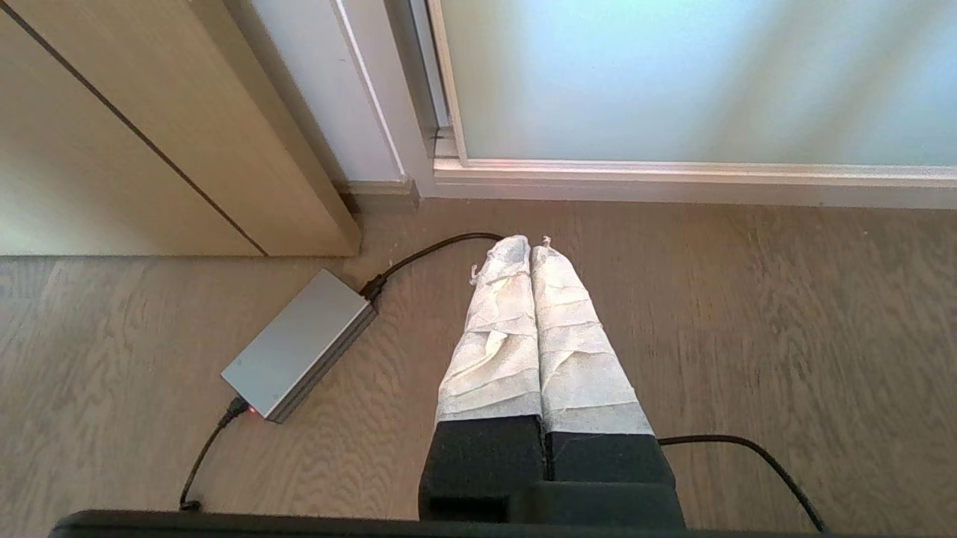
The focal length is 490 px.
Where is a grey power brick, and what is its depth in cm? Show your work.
Pixel: (299, 343)
Endpoints: (247, 403), (351, 288)
Apparent size = √((351 − 247)² + (403 − 288)²) = 155 px
Physical size ≈ 21.8 cm
Depth = focal length × physical size ÷ apparent size = 490 × 21.8 ÷ 155 = 68.9 cm
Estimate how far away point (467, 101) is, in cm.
68.4
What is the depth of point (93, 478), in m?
0.72
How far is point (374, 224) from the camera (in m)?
0.86
